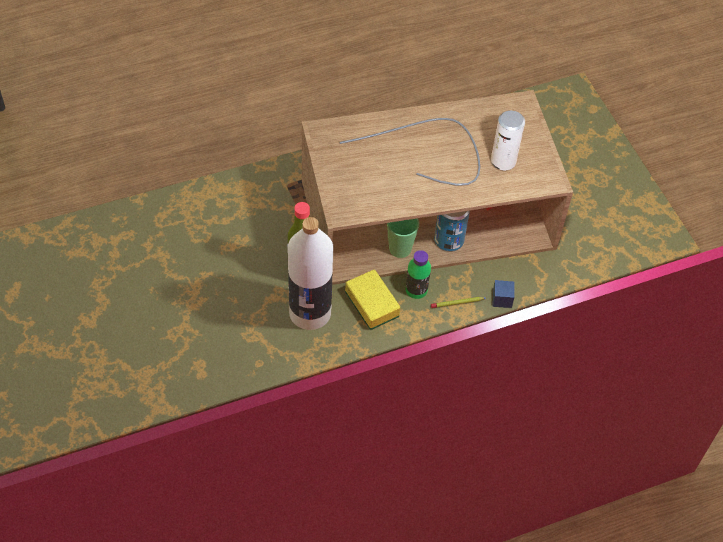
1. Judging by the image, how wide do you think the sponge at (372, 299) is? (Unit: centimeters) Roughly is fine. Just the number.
8
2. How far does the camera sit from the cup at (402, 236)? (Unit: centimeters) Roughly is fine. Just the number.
259
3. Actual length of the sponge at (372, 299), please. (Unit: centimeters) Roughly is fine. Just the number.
12
